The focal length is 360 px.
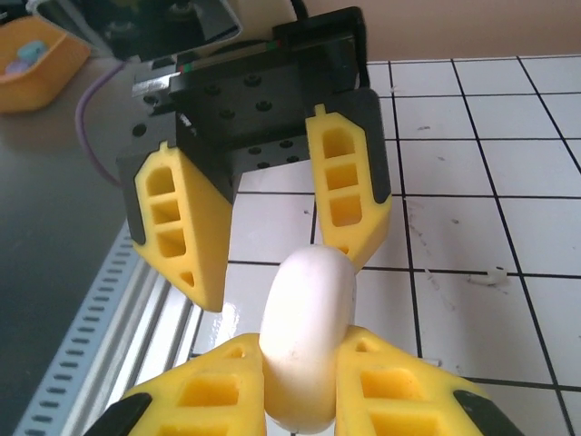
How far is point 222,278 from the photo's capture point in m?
0.145

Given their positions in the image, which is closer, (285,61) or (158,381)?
(158,381)

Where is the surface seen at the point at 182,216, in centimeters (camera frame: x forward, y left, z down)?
(13.2, 3.9, -0.2)

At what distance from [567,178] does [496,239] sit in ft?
0.428

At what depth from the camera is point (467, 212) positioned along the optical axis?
38.8 centimetres

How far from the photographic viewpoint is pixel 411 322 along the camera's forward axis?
1.044ft

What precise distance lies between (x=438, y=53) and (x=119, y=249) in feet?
1.911

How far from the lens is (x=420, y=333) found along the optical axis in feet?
1.020

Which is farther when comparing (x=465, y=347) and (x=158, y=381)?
(x=465, y=347)

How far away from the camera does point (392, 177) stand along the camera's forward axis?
1.417ft

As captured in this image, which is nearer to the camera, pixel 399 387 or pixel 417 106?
pixel 399 387

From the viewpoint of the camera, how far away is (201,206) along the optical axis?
14.0 cm

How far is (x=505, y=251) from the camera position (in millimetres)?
353

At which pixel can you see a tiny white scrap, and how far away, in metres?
(495, 272), 0.330 metres

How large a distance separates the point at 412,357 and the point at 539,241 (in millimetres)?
361

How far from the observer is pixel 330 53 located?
0.135m

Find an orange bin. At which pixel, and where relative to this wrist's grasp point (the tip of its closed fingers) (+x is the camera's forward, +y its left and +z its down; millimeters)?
[27,54], offset (596, 512, -358)

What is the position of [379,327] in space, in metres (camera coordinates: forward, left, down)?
(0.319, -0.079, 0.094)

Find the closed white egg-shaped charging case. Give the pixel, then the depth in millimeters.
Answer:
(309,291), 82 millimeters

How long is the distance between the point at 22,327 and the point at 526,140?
2.007 ft
